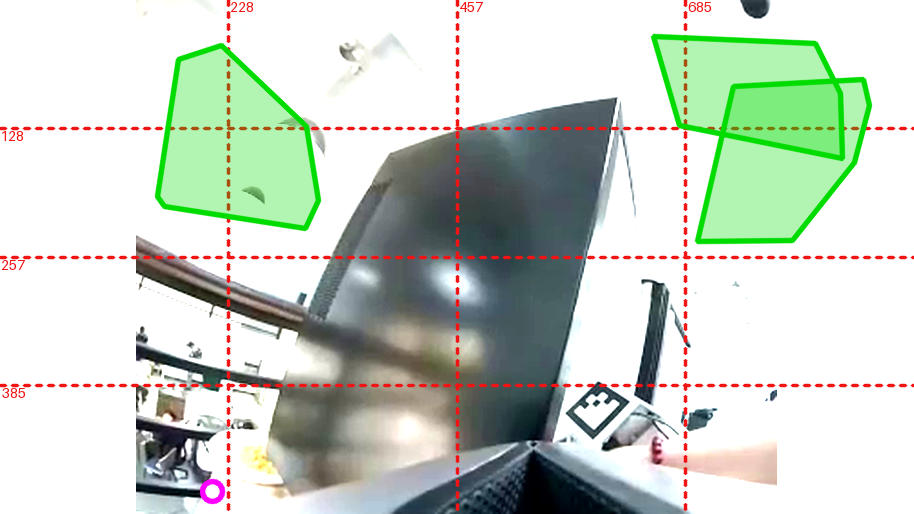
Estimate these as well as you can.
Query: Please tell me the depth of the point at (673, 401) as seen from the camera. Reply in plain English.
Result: Depth: 472 mm.
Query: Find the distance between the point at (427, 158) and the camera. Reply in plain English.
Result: That's 346 mm.
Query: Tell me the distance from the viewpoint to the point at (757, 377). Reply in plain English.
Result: It's about 2903 mm away.
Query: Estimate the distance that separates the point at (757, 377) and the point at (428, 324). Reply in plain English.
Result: ~6586 mm
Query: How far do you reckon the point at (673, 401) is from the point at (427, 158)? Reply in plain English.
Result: Roughly 731 mm.
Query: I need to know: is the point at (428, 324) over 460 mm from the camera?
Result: no
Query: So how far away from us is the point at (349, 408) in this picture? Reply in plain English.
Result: It's about 215 mm away.
